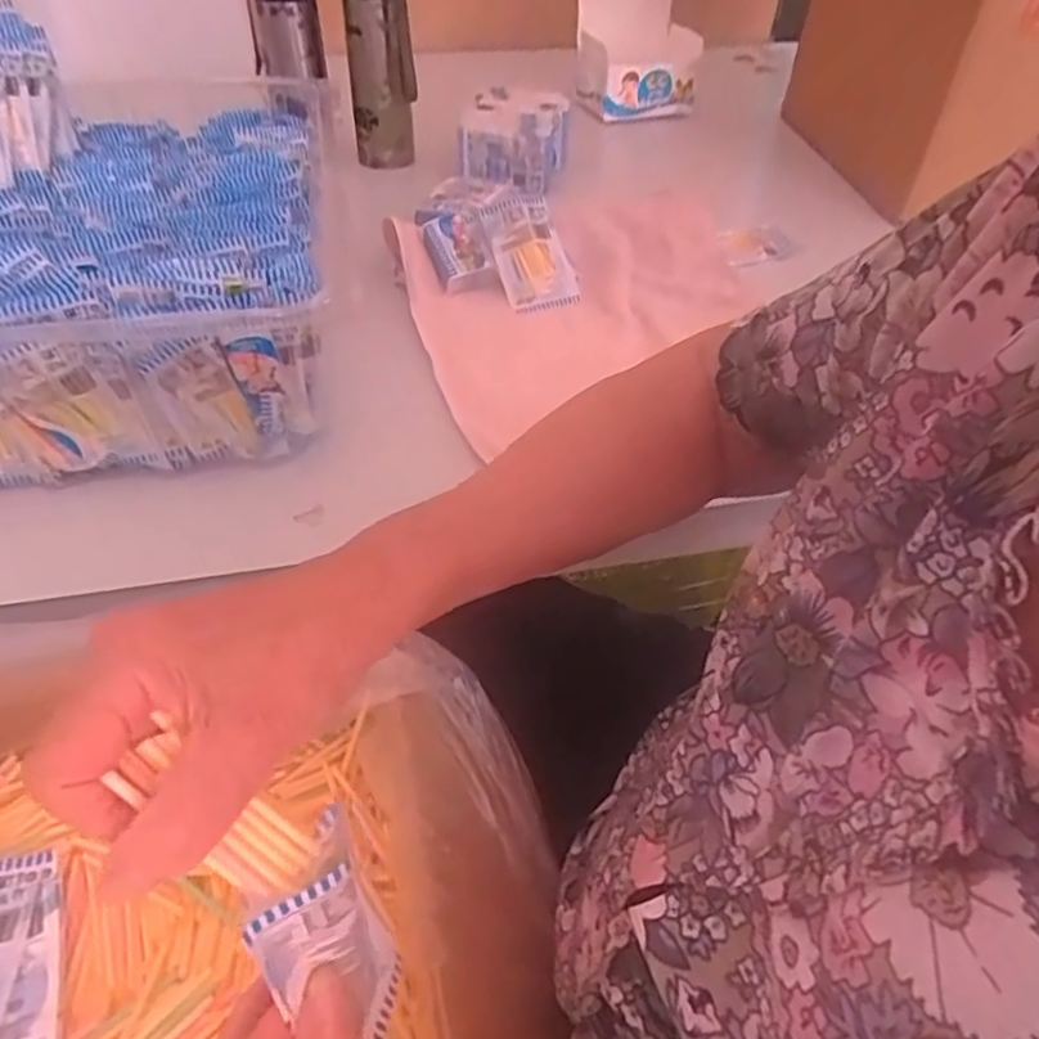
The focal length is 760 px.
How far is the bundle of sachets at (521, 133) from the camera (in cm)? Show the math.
Edge pixels: (459, 138), (566, 138)
True size ≈ 12.5 cm
Size in pixels = 566 - 459 = 107 px
Depth = focal length × true size / size in pixels = 760 × 12.5 / 107 = 88.8 cm
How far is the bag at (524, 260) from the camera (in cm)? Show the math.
Edge pixels: (511, 195), (548, 307)
True size ≈ 10.7 cm
Size in pixels = √((548 - 511)² + (307 - 195)²) = 118 px
Depth = focal length × true size / size in pixels = 760 × 10.7 / 118 = 68.9 cm
